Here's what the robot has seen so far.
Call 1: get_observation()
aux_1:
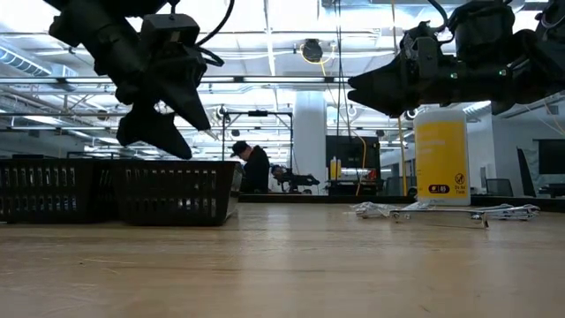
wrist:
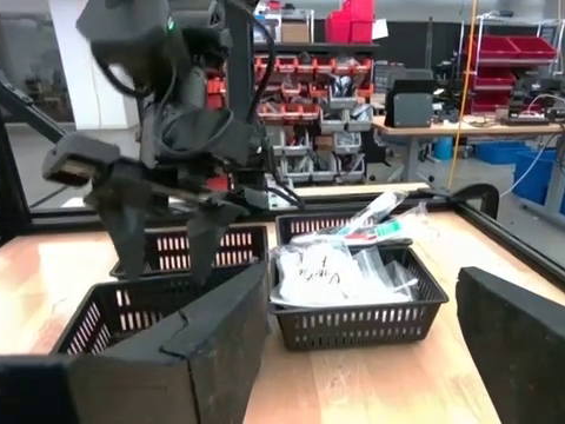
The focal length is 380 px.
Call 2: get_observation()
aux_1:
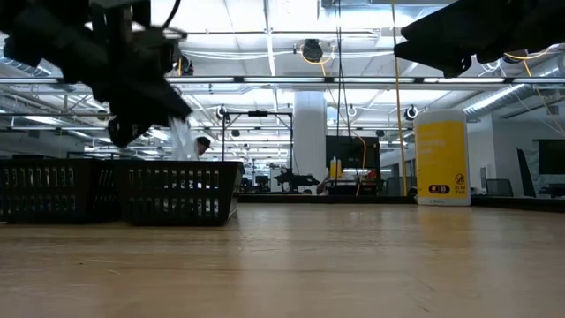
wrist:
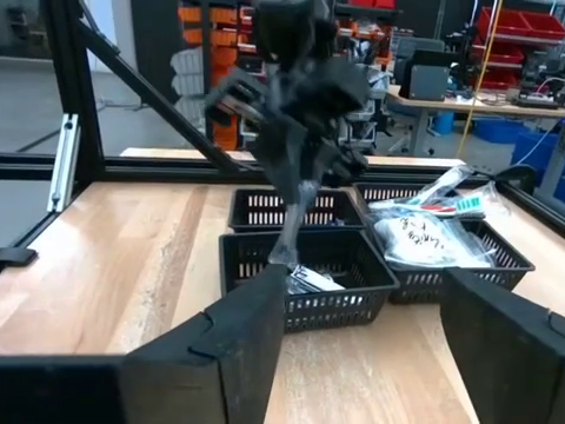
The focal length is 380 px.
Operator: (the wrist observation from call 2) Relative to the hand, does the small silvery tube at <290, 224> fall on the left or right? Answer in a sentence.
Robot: The side of the gripper that the small silvery tube at <290, 224> is on is the left.
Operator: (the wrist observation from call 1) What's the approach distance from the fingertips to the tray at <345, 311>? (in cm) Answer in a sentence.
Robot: The forward offset of the tray at <345, 311> from the gripper's fingertips along the gripper's pointing direction is 17.6 cm.
